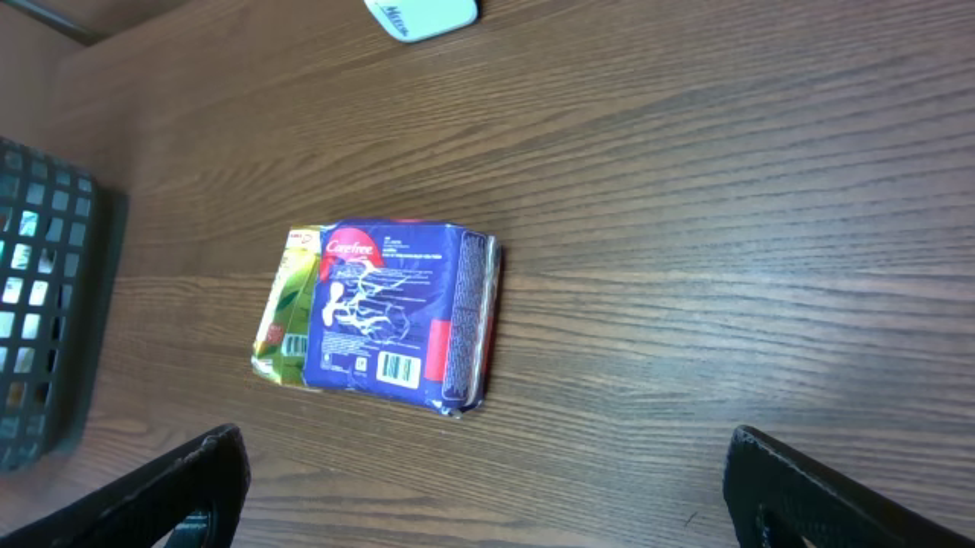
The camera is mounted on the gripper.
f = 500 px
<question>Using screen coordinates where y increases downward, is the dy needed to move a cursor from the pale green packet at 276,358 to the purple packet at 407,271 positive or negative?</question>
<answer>Negative</answer>
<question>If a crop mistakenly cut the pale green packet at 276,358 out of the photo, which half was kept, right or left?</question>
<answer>Right</answer>
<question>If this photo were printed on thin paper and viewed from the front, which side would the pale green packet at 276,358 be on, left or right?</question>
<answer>Left</answer>
